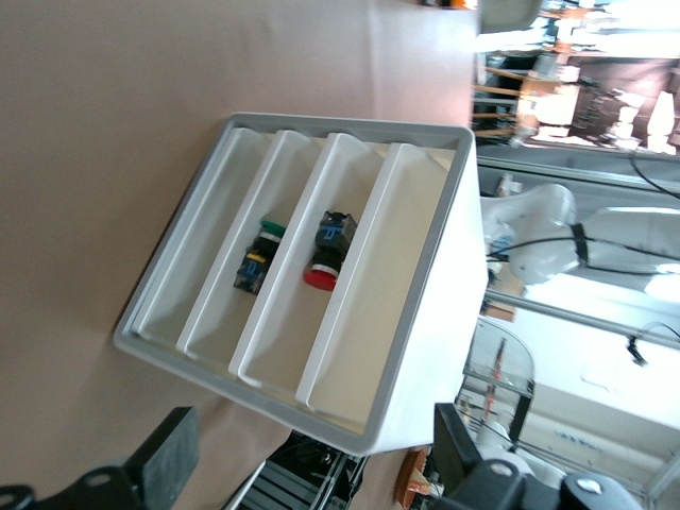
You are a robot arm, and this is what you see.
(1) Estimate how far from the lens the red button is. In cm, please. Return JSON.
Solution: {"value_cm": 41.4}
